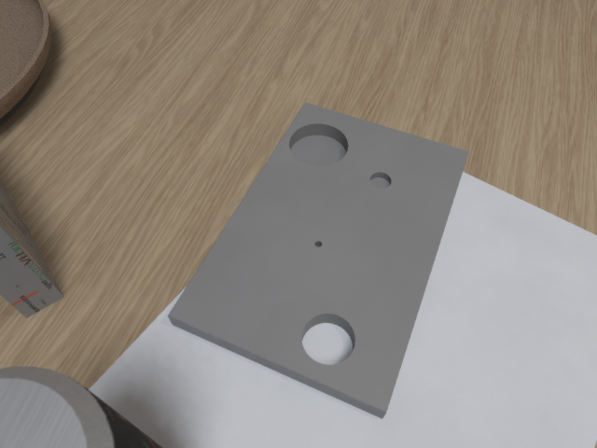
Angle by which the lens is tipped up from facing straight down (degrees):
35 degrees
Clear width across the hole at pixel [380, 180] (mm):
13 mm
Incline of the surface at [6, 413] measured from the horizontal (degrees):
0 degrees
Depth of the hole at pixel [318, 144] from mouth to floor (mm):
11 mm
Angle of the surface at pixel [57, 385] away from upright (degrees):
46 degrees
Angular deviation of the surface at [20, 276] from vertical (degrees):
0 degrees
